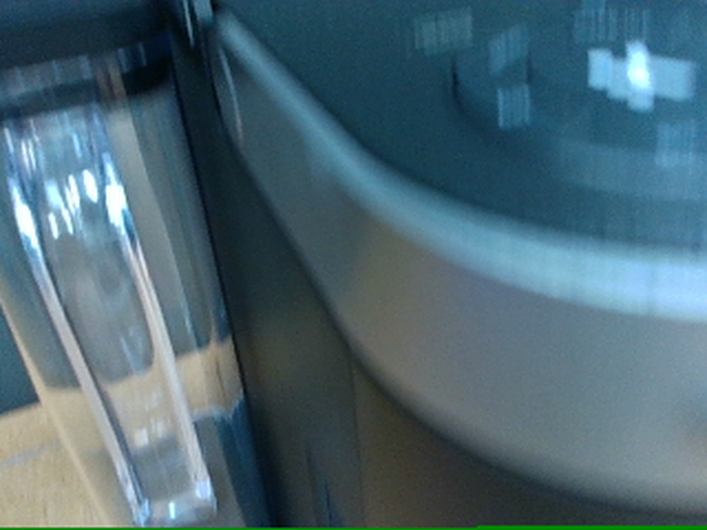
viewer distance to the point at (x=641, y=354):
0.083 metres
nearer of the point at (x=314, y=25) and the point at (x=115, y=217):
the point at (x=314, y=25)
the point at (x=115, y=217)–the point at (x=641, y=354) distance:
0.140 metres
